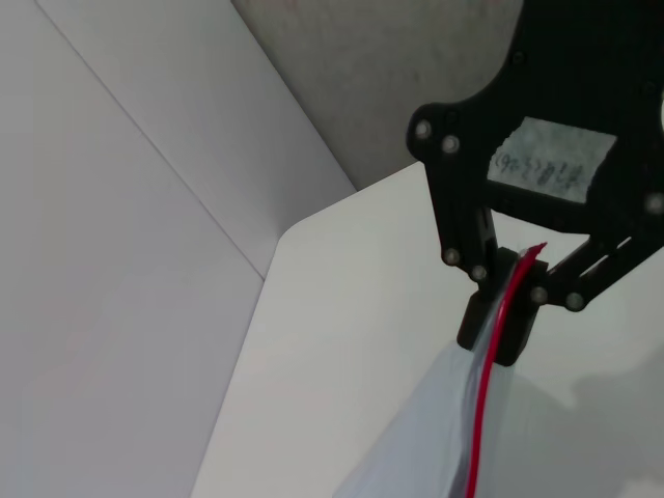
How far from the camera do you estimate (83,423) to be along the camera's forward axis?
405 mm

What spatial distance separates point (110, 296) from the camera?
452 millimetres

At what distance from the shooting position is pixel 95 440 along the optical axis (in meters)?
0.410

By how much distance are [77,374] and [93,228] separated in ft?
0.346

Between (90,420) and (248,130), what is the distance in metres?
0.371

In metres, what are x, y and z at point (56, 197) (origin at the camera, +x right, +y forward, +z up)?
(-0.183, 0.434, 0.037)

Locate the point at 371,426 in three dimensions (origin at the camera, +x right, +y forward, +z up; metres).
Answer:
(0.029, 0.389, -0.108)

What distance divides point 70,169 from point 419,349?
0.898 feet

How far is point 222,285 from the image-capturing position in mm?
574

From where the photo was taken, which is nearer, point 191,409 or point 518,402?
point 518,402

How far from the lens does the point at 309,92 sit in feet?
2.583

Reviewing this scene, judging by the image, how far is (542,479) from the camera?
29.6 centimetres

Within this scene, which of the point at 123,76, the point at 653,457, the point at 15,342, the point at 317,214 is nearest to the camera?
the point at 653,457

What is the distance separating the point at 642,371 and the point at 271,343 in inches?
12.09

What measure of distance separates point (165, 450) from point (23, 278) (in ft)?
0.521

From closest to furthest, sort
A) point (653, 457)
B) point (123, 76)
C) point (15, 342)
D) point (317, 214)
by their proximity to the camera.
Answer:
point (653, 457), point (15, 342), point (123, 76), point (317, 214)

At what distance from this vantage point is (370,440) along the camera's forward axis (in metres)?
0.381

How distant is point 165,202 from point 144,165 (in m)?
0.035

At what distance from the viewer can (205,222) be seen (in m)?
0.577

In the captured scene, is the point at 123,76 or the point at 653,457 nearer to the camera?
the point at 653,457

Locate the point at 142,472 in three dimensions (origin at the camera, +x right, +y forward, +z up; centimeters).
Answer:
(-12.4, 43.5, -15.1)

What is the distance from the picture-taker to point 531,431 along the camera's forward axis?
319 millimetres

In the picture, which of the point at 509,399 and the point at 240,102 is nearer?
the point at 509,399
